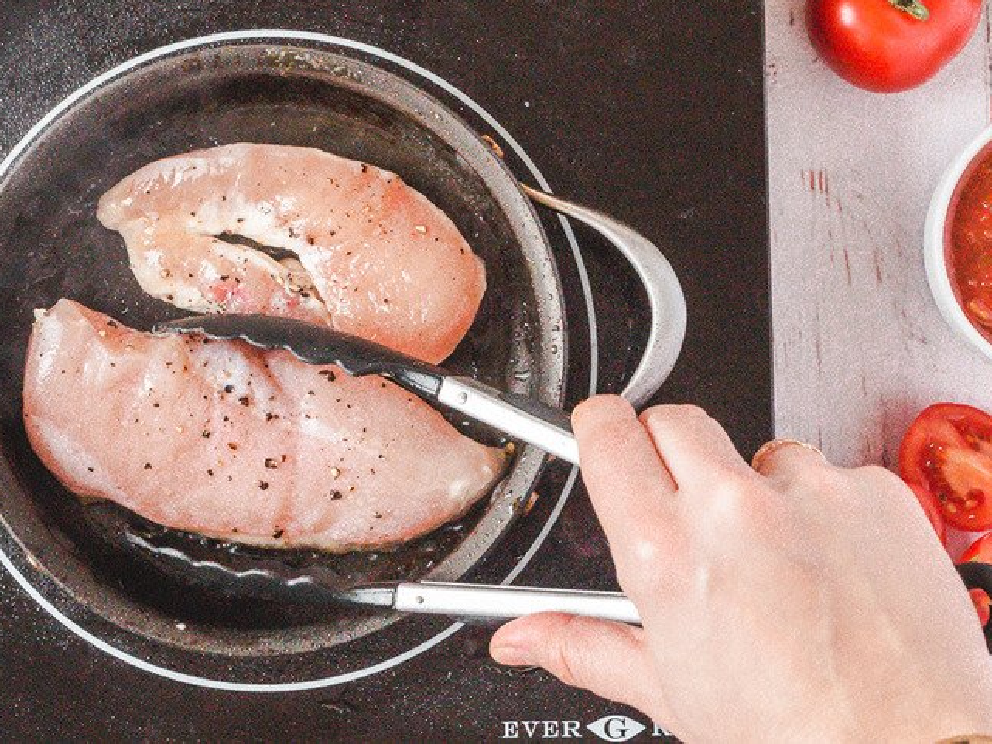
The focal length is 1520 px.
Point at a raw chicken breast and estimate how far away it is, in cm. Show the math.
Pixel: (243, 440)
Edges: (25, 384), (480, 495)
Apparent size = √((480 - 25)² + (495 - 384)²) = 468 px
True size ≈ 13.9 cm
Distance = focal length × true size / apparent size = 1520 × 13.9 / 468 = 45.1 cm
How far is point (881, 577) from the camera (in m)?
0.349
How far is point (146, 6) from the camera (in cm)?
47.2
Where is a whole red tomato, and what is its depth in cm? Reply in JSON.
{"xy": [893, 5], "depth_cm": 45.8}
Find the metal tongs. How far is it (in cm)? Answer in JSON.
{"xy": [516, 426], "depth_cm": 39.2}
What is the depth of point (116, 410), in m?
0.450
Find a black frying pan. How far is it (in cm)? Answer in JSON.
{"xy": [93, 269], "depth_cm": 46.7}
